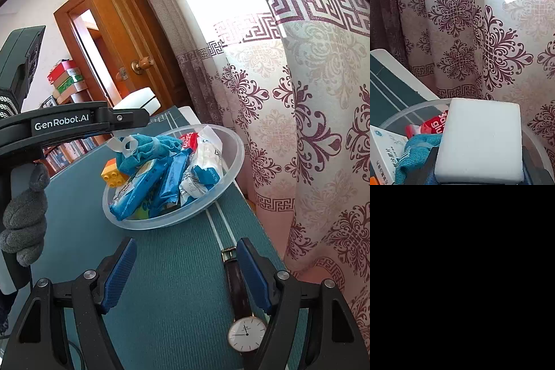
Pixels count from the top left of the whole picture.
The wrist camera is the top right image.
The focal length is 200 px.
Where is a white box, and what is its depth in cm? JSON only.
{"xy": [384, 151], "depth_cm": 18.0}
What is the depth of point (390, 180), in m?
0.15
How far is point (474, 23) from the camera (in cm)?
39.9
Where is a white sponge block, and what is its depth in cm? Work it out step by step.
Location: (481, 139)
Edge pixels: (440, 142), (522, 150)
Size in pixels = √((522 − 440)² + (150 − 142)²) = 82 px
Physical size ≈ 4.4 cm
Distance = focal length × physical size / size in pixels = 200 × 4.4 / 82 = 10.7 cm
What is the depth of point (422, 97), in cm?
32.5
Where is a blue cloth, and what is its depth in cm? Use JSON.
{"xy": [418, 151], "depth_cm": 16.4}
